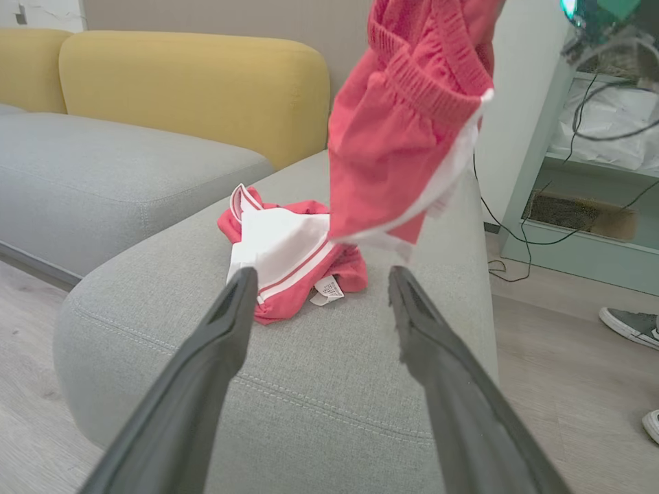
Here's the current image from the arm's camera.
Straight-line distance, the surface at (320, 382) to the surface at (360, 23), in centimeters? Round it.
118 cm

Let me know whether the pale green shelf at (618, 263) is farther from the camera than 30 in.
yes

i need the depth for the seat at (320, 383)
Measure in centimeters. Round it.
34 cm

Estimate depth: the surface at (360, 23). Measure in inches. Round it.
43 in

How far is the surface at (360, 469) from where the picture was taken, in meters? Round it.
0.31 m

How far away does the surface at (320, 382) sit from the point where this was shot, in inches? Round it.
13 in

